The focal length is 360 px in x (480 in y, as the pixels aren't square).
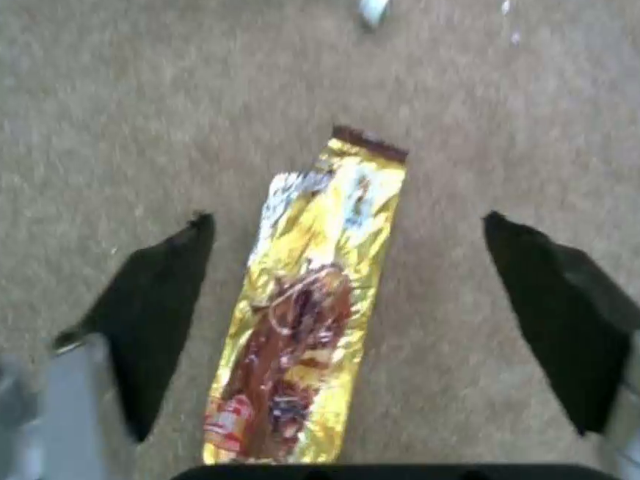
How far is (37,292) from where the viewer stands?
0.609 feet

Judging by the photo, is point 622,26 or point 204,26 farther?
point 622,26

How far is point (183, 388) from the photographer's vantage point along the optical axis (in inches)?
7.45

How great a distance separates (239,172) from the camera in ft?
0.766

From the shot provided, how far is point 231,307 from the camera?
208mm

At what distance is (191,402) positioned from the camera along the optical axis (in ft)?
0.619

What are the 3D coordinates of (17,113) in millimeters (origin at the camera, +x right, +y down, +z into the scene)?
(-177, -56, 209)

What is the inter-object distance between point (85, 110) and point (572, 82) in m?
0.402

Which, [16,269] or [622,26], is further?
[622,26]

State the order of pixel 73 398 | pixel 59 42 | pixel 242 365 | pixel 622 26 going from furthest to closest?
pixel 622 26 > pixel 59 42 > pixel 242 365 > pixel 73 398

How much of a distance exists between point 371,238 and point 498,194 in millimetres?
126

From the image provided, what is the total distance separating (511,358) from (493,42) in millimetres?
215

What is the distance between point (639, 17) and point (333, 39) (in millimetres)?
357

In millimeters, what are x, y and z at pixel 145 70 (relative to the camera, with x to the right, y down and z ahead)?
(-116, -85, 238)

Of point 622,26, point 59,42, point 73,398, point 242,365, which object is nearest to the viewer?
point 73,398

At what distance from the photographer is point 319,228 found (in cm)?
21.3

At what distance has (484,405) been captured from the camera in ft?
0.738

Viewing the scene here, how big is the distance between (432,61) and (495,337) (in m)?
0.175

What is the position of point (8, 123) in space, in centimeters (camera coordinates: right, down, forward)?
(-17.9, -5.0, 20.6)

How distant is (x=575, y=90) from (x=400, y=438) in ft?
0.972

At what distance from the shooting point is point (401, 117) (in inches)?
10.90

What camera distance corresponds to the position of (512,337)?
24.3 centimetres

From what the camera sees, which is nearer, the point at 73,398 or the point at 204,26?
the point at 73,398
